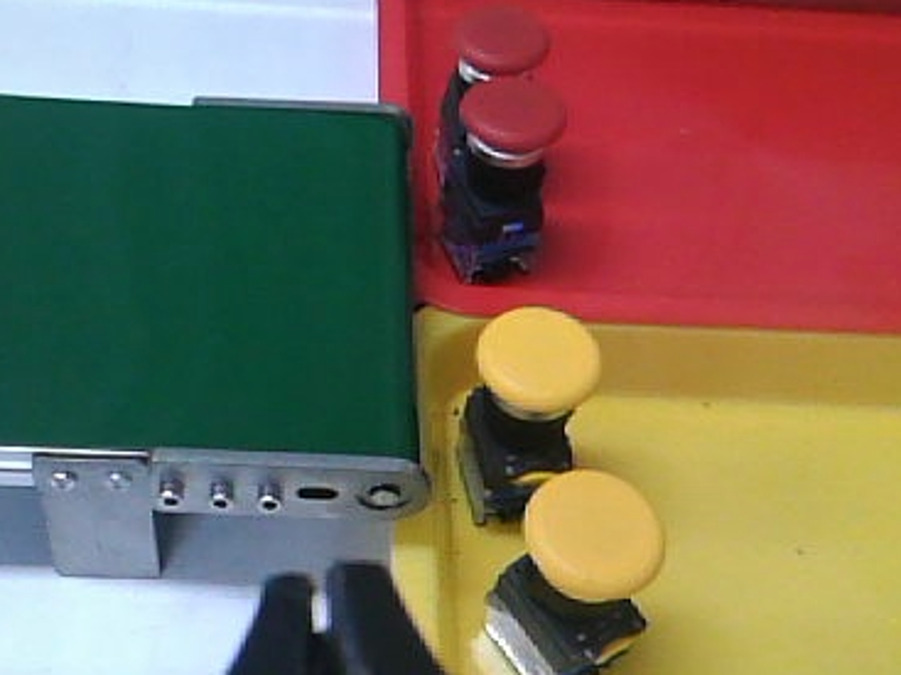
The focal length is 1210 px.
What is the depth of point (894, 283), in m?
0.481
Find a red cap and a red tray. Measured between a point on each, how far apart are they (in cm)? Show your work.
Red cap: at (504, 42), depth ≈ 44.7 cm
Red tray: at (835, 131), depth ≈ 53.8 cm
Difference in the image plane ≈ 16.1 cm
Depth difference = 53.8 − 44.7 = 9.1 cm
Straight-line distance = √(difference in the image plane² + depth difference²) = √(16.1² + 9.1²) = 18.5 cm
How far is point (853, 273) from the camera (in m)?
0.483
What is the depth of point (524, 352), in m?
0.357
